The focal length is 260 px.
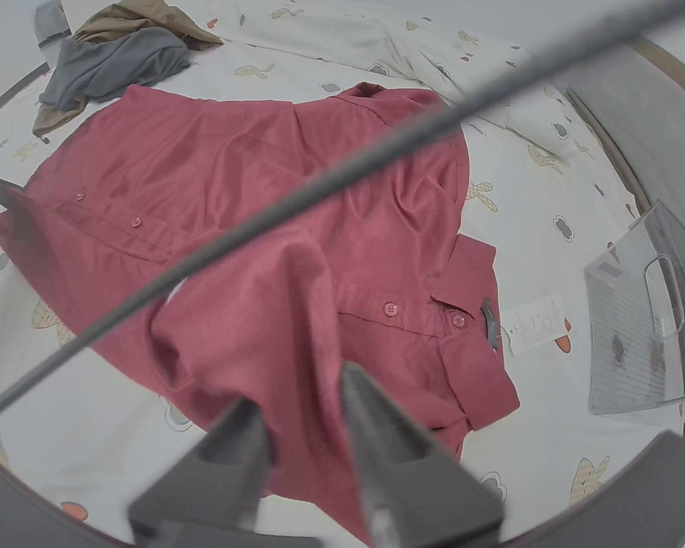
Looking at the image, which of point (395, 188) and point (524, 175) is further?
point (524, 175)

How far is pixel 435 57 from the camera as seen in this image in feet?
1.340

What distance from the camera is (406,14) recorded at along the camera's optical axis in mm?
576

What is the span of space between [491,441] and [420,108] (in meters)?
0.364

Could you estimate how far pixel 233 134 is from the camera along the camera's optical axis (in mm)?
252

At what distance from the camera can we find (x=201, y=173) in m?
0.249

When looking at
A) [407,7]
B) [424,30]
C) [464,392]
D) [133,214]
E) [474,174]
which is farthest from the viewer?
[407,7]

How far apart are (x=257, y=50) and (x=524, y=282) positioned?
707mm

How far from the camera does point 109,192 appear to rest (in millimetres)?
225

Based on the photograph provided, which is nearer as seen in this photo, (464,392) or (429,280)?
(464,392)

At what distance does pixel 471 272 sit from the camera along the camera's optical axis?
0.242 m

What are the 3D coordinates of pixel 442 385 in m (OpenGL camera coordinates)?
(0.079, -0.088, -0.193)

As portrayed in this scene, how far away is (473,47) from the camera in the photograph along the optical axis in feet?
1.939

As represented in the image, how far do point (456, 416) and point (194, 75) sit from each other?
66.5 cm

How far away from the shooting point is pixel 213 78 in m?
0.372

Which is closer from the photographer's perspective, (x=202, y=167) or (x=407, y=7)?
(x=202, y=167)

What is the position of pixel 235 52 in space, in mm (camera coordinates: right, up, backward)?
(-246, 524, -438)

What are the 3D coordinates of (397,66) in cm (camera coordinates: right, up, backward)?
(13.1, 43.7, -44.0)

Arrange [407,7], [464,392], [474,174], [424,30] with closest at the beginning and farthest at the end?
[464,392] < [474,174] < [424,30] < [407,7]

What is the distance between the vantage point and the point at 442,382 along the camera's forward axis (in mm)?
194

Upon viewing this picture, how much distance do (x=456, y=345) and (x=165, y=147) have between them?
0.381 m

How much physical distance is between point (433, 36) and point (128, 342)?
88.2 centimetres

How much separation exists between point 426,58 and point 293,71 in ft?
0.916
